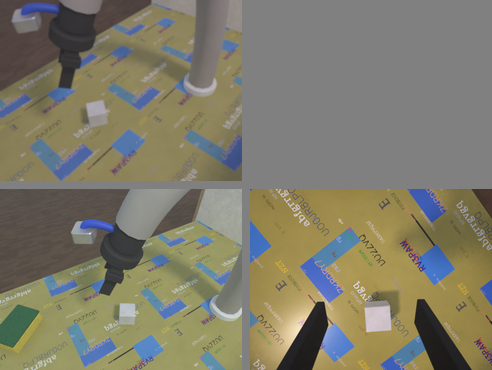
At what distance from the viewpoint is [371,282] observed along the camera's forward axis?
0.953 feet

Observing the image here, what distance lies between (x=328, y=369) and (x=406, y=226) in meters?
0.337

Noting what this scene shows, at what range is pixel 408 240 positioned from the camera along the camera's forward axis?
287 mm

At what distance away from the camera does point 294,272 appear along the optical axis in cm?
28.5

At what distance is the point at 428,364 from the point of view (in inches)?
11.99

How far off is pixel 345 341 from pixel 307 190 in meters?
0.311

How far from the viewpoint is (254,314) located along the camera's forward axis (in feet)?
0.947

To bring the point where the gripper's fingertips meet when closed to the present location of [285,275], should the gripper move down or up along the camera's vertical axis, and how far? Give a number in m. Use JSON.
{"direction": "up", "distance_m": 0.035}

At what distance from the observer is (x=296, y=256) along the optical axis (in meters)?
0.284

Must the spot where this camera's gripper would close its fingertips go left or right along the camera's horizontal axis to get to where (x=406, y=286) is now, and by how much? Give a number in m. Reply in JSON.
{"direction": "right", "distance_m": 0.072}

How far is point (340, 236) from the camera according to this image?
11.16 inches

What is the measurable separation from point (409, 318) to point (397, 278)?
8.6 centimetres

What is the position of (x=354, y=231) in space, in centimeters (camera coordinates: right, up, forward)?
(-3.2, 9.6, 28.3)

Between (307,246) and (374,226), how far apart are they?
0.138 m

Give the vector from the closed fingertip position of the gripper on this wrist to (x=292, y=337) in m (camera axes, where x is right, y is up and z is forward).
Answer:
(-0.162, -0.094, 0.178)

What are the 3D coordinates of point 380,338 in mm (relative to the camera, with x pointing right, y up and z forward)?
(20, -124, 298)

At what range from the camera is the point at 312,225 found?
0.921 feet

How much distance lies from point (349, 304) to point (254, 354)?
22.1cm

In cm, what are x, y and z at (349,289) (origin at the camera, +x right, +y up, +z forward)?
(-4.5, -2.2, 29.0)

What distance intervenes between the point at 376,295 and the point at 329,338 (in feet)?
0.435

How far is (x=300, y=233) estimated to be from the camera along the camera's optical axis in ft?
0.922

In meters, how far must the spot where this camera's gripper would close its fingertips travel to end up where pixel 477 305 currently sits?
0.292

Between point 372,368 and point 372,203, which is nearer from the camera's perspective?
point 372,203
